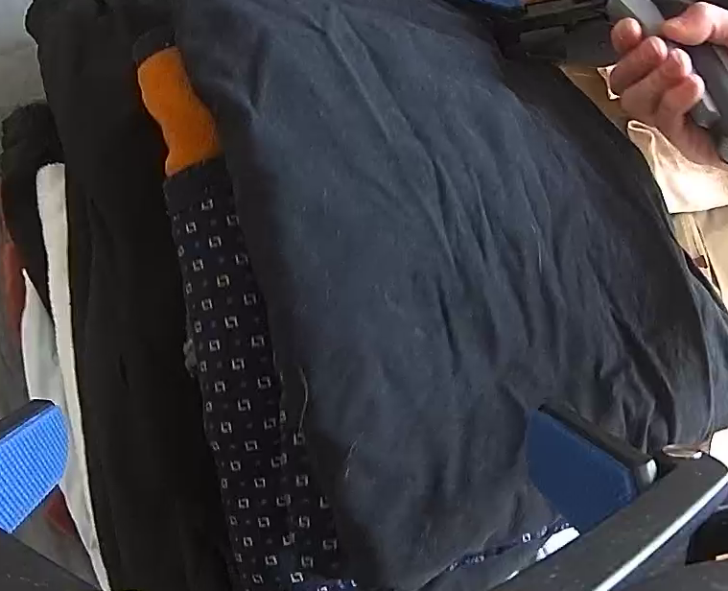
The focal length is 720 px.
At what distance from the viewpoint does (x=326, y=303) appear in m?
0.271

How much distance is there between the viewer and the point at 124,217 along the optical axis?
1.238ft

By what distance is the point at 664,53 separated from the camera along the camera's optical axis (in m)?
0.338

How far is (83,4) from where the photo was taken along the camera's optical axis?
0.409m

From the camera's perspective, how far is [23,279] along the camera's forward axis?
0.471 m

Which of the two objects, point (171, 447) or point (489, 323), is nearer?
point (489, 323)

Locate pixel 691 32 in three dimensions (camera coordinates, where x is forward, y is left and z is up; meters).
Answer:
(0.334, -0.177, 0.134)

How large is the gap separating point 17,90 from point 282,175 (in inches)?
15.60

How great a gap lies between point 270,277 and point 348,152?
0.216 ft

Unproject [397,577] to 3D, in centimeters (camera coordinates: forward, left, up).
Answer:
(26.2, -1.5, -10.9)

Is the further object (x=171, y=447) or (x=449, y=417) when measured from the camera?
(x=171, y=447)

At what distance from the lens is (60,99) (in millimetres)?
407

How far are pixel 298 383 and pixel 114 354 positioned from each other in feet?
0.519

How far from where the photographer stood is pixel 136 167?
1.228 ft

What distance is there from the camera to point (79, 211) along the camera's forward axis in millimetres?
401

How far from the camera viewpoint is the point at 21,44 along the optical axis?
1.857ft

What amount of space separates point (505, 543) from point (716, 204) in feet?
2.709

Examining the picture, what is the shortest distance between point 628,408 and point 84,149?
0.328 metres

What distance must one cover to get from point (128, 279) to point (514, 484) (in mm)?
226

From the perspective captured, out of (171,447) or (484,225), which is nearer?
(484,225)

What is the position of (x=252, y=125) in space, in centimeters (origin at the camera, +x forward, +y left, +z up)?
(28.1, 4.4, 6.8)
